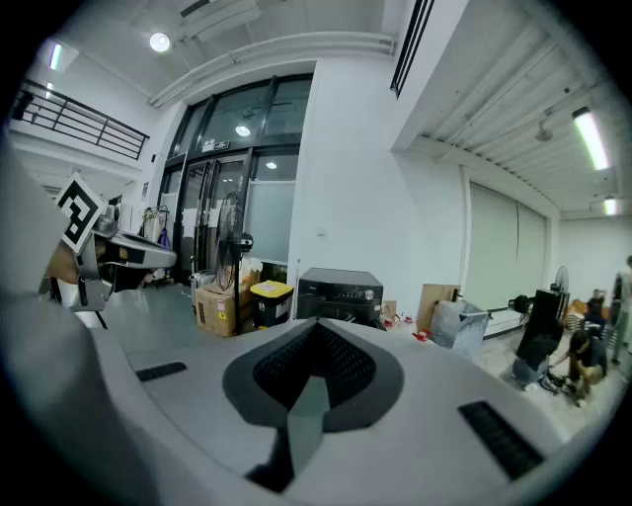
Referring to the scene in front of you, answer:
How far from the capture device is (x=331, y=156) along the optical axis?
1.715m

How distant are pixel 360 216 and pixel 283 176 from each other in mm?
1417

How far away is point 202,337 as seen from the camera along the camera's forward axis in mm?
1219

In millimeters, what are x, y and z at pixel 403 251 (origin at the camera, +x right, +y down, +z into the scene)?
(1013, 64, 1639)

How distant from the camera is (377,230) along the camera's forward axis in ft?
5.485

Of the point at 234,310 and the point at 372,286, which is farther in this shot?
the point at 234,310

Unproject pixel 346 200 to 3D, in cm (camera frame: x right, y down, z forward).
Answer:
(33.0, -54.3, 170.8)

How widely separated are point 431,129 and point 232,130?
3465mm

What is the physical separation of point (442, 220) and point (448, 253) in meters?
0.426

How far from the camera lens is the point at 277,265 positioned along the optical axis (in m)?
2.335

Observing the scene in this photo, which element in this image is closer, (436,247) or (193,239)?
(436,247)

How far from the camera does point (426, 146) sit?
1499mm

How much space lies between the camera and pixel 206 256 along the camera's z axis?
7.758 feet

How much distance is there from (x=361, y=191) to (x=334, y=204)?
1.201 ft

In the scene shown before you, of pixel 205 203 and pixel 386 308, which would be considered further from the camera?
pixel 205 203

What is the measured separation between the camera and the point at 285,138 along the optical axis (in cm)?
203.5

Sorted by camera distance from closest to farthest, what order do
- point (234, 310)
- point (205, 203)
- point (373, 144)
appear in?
point (234, 310), point (373, 144), point (205, 203)

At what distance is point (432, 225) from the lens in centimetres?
158.6

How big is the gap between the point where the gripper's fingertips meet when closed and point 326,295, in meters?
0.927

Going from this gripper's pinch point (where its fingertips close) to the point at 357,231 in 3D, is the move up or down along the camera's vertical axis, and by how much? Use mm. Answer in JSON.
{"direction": "up", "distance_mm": 221}

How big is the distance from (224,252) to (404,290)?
195.9 cm

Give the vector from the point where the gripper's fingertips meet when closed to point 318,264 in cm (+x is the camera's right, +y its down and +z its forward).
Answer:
(1.1, 16.3, 166.0)

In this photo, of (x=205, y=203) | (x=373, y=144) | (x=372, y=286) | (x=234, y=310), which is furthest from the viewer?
(x=205, y=203)

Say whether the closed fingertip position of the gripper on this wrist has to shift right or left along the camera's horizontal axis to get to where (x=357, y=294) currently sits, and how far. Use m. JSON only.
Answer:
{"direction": "right", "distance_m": 0.274}

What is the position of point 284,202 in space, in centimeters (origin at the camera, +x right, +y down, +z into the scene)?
(-49.8, -66.2, 217.0)

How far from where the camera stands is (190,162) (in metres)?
2.385

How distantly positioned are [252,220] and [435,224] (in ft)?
8.551
